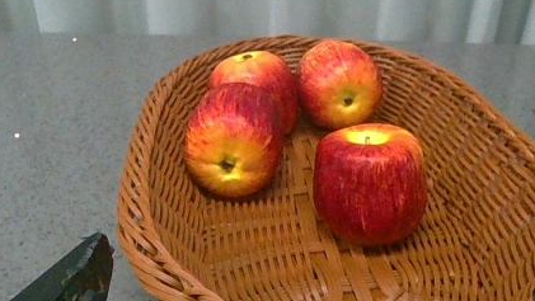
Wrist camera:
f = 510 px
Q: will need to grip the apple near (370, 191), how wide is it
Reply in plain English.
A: About 6.2 centimetres.
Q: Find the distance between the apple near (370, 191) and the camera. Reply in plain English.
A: I'd estimate 26.8 centimetres.
